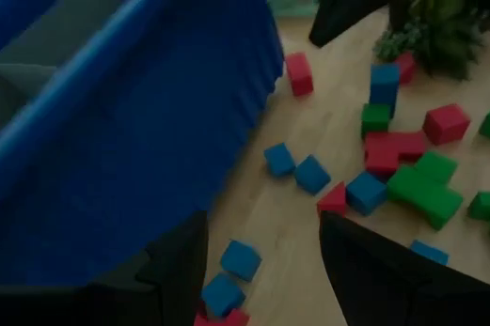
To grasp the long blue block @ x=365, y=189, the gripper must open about 3.9 cm.
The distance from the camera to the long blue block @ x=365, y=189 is 30.6 cm.
